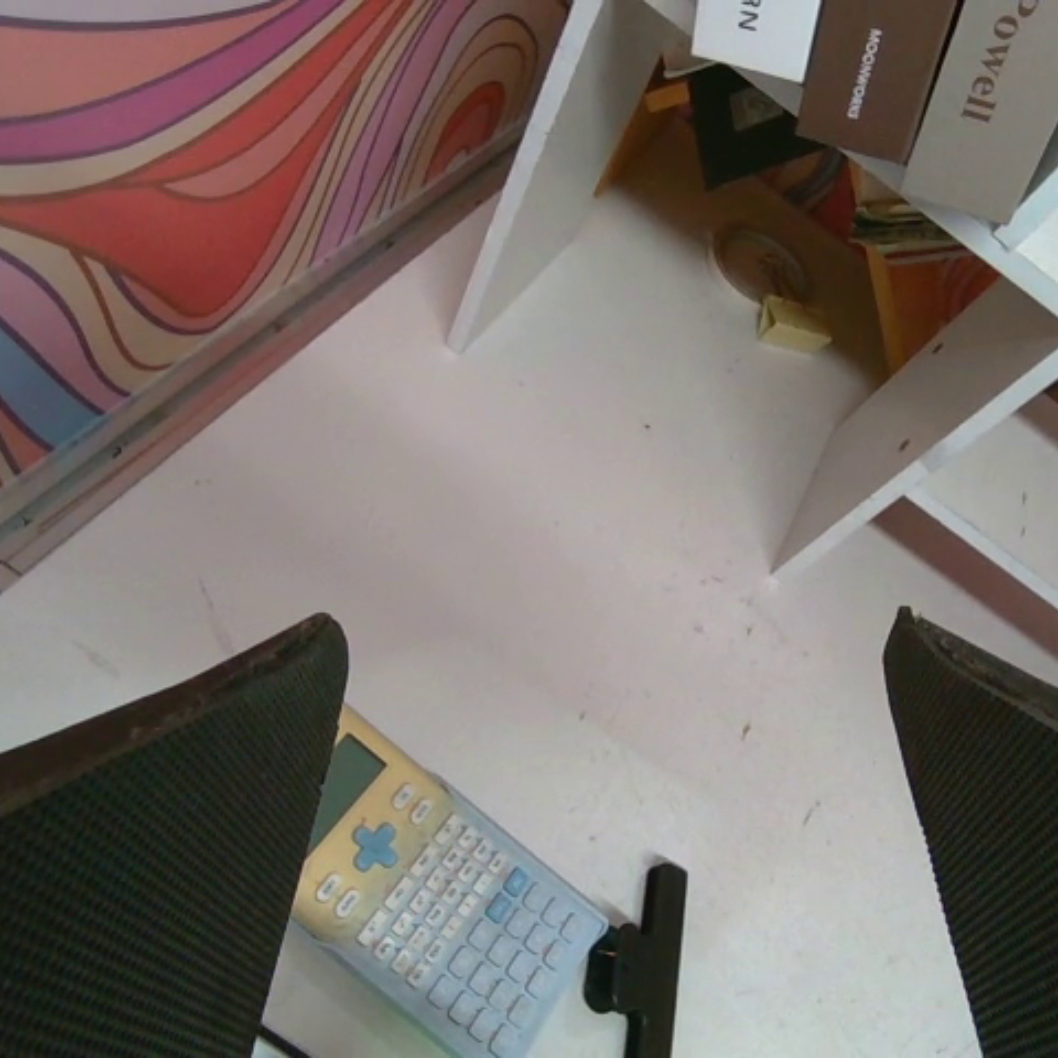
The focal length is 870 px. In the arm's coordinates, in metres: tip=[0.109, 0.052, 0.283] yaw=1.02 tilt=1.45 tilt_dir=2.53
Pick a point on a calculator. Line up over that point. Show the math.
Calculator: at (419, 893)
Where the gripper would land: (360, 883)
Error right in the image ≈ 0.024 m
Error up in the image ≈ -0.003 m
Image right, in the arm's axes = (cos(yaw), sin(yaw)) = (cos(1.02), sin(1.02)) = (0.523, 0.852)
Image up, in the arm's axes = (-sin(yaw), cos(yaw)) = (-0.852, 0.523)
Move = error right × image right + error up × image up = 0.024 × (0.523, 0.852) + (-0.003) × (-0.852, 0.523) = (0.015, 0.019) m
Target = tip + move = (0.109, 0.052) + (0.015, 0.019) = (0.124, 0.071) m
Length of the move = √(0.015² + 0.019²) = 0.024 m
Lined up before moving (within 0.02 m)? 0.024 ≥ 0.02, so no
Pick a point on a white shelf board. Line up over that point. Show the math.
White shelf board: at (1043, 497)
Where the gripper would land: (360, 883)
Error right in the image ≈ 0.328 m
Error up in the image ≈ 0.209 m
Image right, in the arm's axes = (cos(yaw), sin(yaw)) = (cos(1.02), sin(1.02)) = (0.523, 0.852)
Image up, in the arm's axes = (-sin(yaw), cos(yaw)) = (-0.852, 0.523)
Move = error right × image right + error up × image up = 0.328 × (0.523, 0.852) + 0.209 × (-0.852, 0.523) = (-0.007, 0.389) m
Target = tip + move = (0.109, 0.052) + (-0.007, 0.389) = (0.102, 0.441) m
Length of the move = √((-0.007)² + 0.389²) = 0.389 m
Lined up before moving (within 0.02 m)? 0.389 ≥ 0.02, so no
